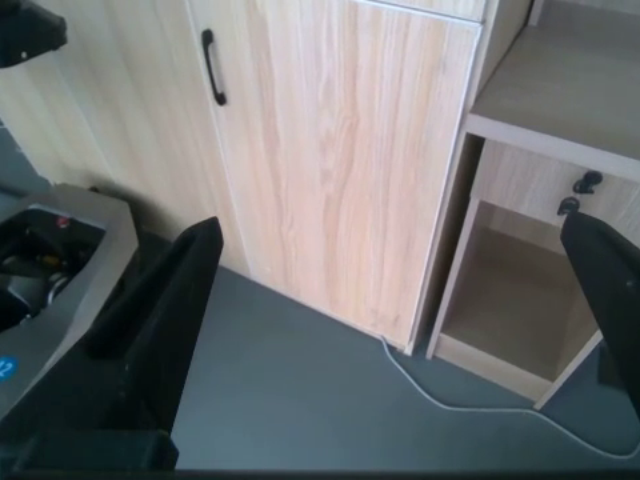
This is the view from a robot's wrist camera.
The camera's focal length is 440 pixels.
Input: From where this photo was taken, how far away is the spot at pixel 271,415? Reply in plain English.
Output: 101.3 centimeters or so.
Input: How far does the spot at pixel 243,295 lie from the point of view of this shot? Reply in plain English.
Output: The depth is 122.5 centimeters.
Input: Please give distance of the spot at pixel 10,80 from the spot at pixel 70,178. Reply in plain English.
Output: Straight line: 29.2 centimeters.
Input: How far apart, point to point, are the spot at pixel 434,246 and the spot at pixel 271,415? Reply in plain English.
Output: Close to 56.1 centimeters.
Input: How far is the spot at pixel 20,359 located from the spot at pixel 594,27? Reply in plain English.
Output: 124.9 centimeters
Input: Please tell me the depth of the spot at pixel 20,359 as seen from the camera. Reply in plain English.
Output: Maybe 92.6 centimeters.
Input: Please tell me the depth of the spot at pixel 594,27 as seen from the camera. Reply in plain English.
Output: It's 72.4 centimeters away.
Input: depth from camera for the spot at pixel 434,246
Reply in plain English.
Output: It's roughly 76.5 centimeters from the lens.
